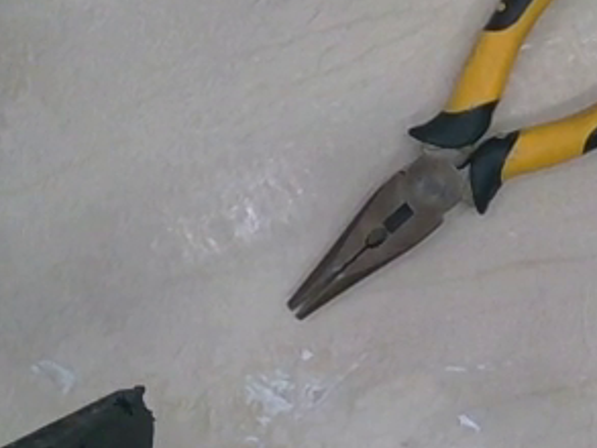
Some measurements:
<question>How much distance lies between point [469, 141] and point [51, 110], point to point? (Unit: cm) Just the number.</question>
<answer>13.2</answer>
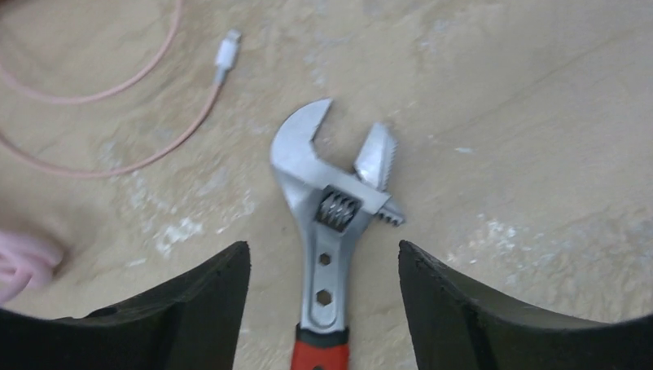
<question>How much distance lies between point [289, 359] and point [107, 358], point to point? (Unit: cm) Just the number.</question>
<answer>16.6</answer>
